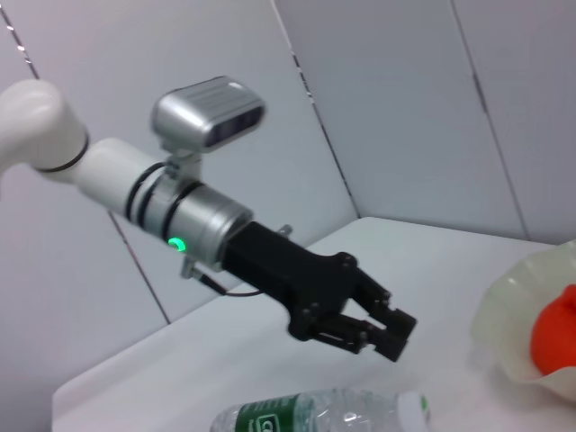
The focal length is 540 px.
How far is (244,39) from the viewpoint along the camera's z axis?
927 mm

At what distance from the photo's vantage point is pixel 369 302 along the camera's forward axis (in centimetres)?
42.9

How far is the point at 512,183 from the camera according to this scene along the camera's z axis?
0.664 metres

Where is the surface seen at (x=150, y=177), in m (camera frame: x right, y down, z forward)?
(-0.113, -0.031, 0.430)

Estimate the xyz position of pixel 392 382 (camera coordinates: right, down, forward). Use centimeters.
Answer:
(9.3, 15.4, 51.4)

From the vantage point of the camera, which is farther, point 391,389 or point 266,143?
point 266,143

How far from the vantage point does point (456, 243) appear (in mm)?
748

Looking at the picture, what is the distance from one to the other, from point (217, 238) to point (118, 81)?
0.531m

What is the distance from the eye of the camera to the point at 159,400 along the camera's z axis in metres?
0.665

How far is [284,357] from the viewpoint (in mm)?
642

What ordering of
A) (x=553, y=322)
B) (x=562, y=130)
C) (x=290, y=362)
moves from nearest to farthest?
1. (x=553, y=322)
2. (x=562, y=130)
3. (x=290, y=362)

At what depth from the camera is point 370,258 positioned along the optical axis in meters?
0.821

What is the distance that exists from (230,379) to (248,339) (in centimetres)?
8.8

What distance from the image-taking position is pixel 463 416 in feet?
1.425

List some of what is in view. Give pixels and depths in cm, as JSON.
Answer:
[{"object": "bottle", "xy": [324, 417], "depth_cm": 41.6}]

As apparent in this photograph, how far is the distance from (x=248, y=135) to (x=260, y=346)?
396 millimetres

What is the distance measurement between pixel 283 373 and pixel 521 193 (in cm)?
35.2

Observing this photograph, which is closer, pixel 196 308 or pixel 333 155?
pixel 196 308
